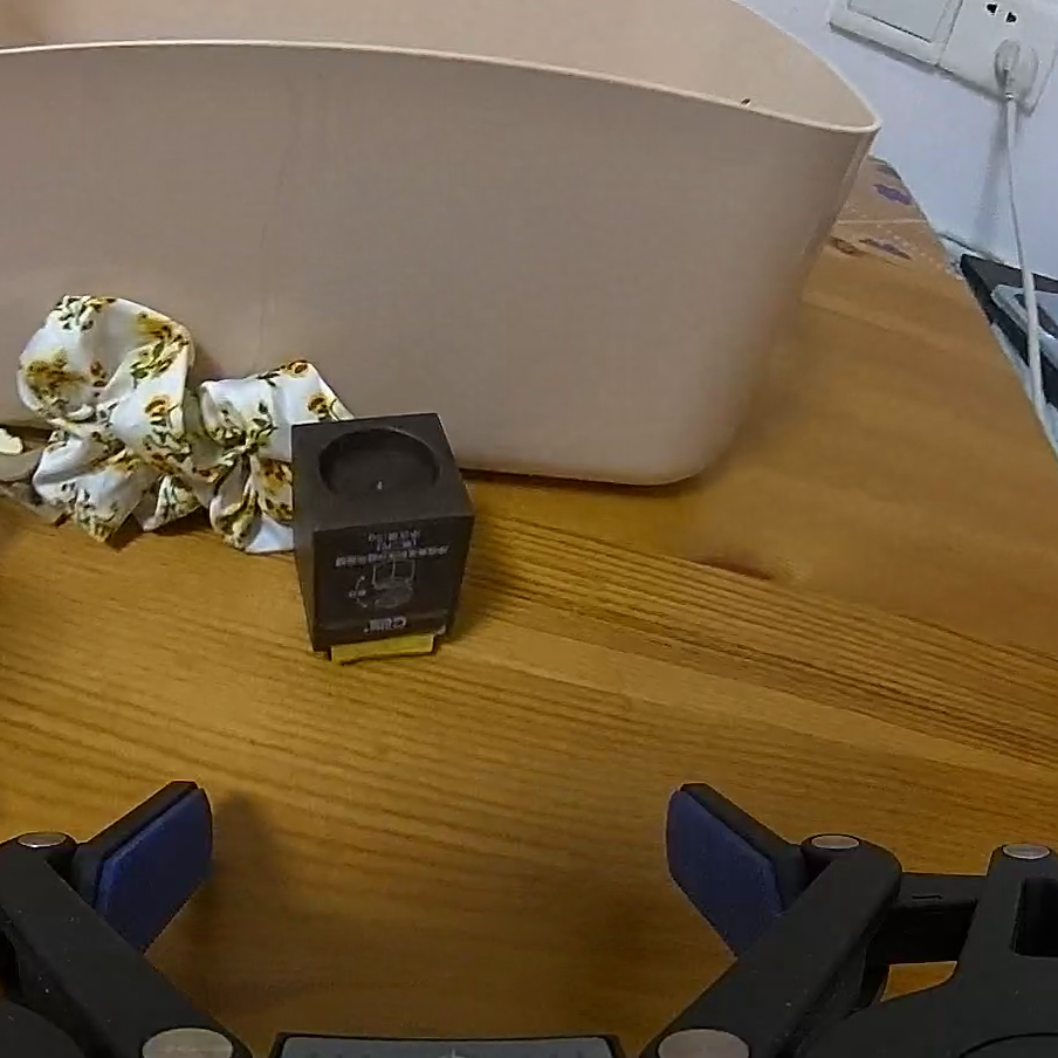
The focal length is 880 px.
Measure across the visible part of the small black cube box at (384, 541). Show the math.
True size ≈ 4.7 cm
Opposite edges: (374, 418), (393, 638)
Size in the image = sqrt((393 - 374)^2 + (638 - 418)^2) = 221 px
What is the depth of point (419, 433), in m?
0.179
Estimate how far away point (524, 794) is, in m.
0.178
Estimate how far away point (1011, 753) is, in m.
0.196
